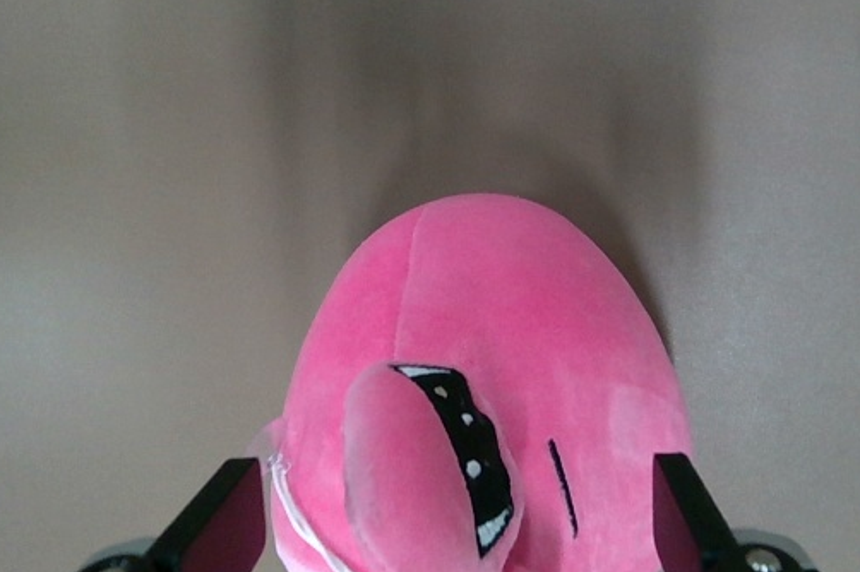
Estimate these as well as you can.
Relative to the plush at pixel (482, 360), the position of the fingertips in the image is lower.
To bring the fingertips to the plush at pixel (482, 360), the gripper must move 0.5 cm to the right, 1.4 cm up and 4.1 cm forward.
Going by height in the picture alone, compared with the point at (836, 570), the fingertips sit higher.
